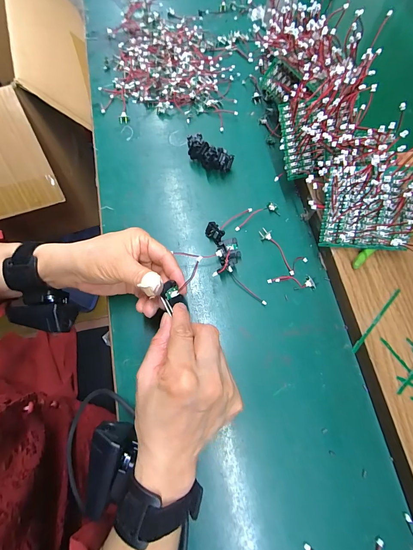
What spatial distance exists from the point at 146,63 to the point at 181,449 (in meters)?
0.516

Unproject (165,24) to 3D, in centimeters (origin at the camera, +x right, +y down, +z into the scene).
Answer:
(-6.9, -41.7, 46.4)

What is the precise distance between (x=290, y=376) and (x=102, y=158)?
364 mm

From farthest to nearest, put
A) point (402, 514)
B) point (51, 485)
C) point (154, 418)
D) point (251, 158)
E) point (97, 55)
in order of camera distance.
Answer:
point (97, 55) > point (251, 158) > point (51, 485) > point (402, 514) > point (154, 418)

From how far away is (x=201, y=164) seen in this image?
382 millimetres

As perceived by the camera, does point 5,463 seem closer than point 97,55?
Yes

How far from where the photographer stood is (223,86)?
427 millimetres

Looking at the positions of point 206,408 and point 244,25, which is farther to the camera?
point 244,25

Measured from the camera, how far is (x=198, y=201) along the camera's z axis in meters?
0.363

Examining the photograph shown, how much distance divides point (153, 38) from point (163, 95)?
124 millimetres

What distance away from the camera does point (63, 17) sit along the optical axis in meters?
0.618

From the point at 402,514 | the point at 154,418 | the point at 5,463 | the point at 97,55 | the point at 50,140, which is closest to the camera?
the point at 154,418

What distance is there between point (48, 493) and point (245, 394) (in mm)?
231

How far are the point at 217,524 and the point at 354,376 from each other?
0.191 metres

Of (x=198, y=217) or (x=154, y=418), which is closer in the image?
(x=154, y=418)

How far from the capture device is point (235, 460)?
268 millimetres

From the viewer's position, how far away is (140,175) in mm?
375

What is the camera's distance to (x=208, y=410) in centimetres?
20.4

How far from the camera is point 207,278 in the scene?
1.070ft

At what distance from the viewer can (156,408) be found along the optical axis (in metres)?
0.198

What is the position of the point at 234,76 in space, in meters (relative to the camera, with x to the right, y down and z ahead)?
(0.043, -0.306, 0.430)

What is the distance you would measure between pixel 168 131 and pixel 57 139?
29.4 centimetres

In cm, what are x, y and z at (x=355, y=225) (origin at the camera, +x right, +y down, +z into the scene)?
(15.6, -5.2, 29.3)
